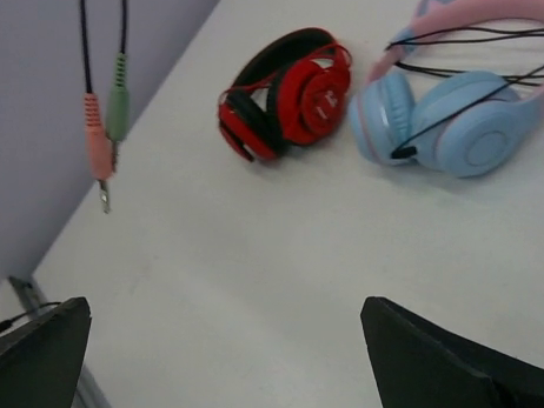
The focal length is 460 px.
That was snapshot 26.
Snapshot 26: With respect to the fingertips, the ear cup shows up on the right side of the frame.
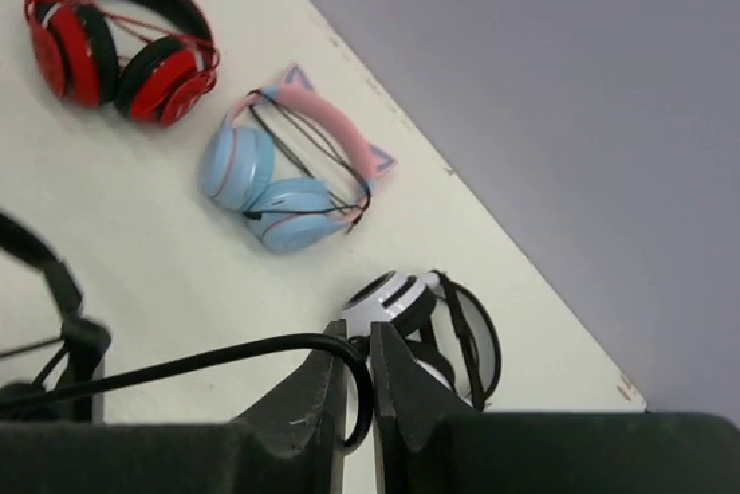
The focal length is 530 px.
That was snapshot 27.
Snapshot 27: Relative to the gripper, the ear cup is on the left.
